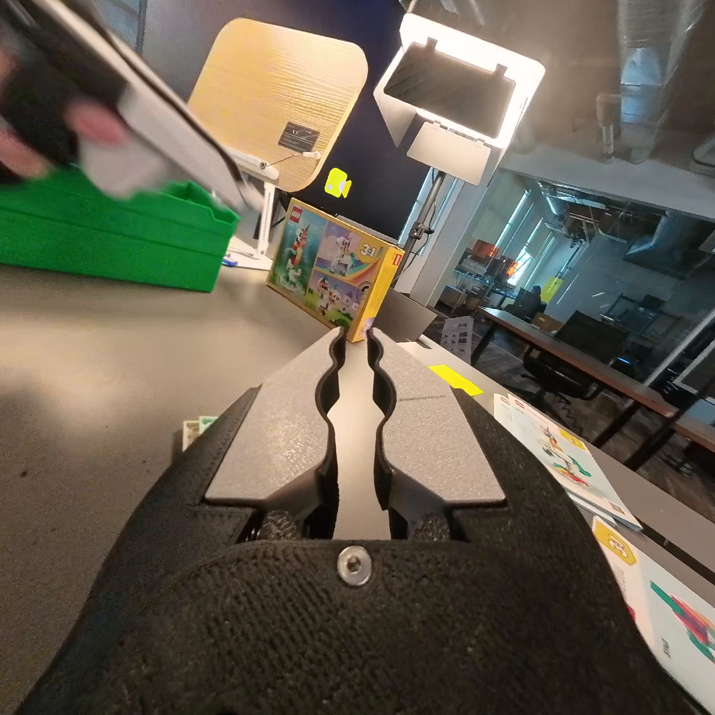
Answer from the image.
<question>Pick the nearer of the spot at pixel (486, 78) and the spot at pixel (368, 40).</question>
<answer>The spot at pixel (486, 78).</answer>
<question>Work out how much farther the spot at pixel (152, 184) lies from the camera than the spot at pixel (260, 411) does. [inches]</question>
<answer>About 3.6 inches.</answer>
<question>is the spot at pixel (532, 50) closer than 200 inches to the camera
Write 1 for yes and 0 for no.</question>
<answer>1</answer>
